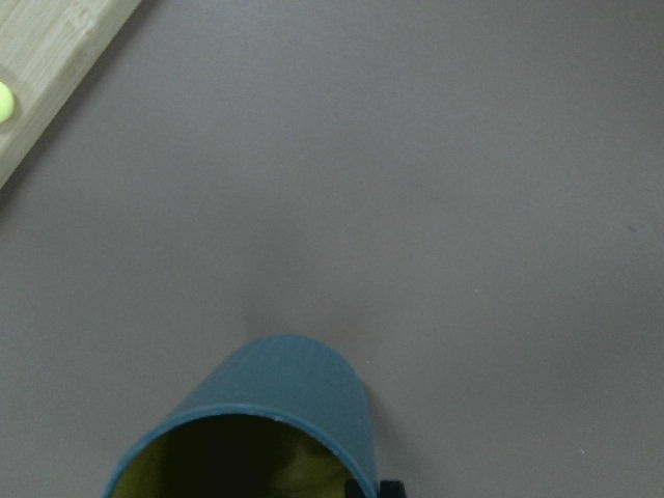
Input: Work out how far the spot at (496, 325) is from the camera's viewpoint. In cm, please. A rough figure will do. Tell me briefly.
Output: From where the picture was taken, the spot at (496, 325) is about 25 centimeters away.
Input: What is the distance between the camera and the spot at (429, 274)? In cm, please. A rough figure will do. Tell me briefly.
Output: The estimated depth of the spot at (429, 274) from the camera is 25 centimeters.
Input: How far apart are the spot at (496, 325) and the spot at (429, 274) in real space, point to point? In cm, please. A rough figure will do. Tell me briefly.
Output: The estimated distance from the spot at (429, 274) to the spot at (496, 325) is 4 centimeters.
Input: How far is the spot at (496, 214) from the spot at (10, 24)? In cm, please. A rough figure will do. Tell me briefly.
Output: Going straight from the spot at (496, 214) to the spot at (10, 24) covers 27 centimeters.
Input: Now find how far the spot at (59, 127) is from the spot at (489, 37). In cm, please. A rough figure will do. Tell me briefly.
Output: Measured in 3D, the distance from the spot at (489, 37) to the spot at (59, 127) is 23 centimeters.
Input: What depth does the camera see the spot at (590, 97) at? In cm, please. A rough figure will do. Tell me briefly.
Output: The distance from the camera to the spot at (590, 97) is 24 centimeters.
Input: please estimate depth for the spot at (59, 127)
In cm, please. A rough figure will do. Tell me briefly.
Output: Seen from the camera, the spot at (59, 127) lies at a depth of 26 centimeters.
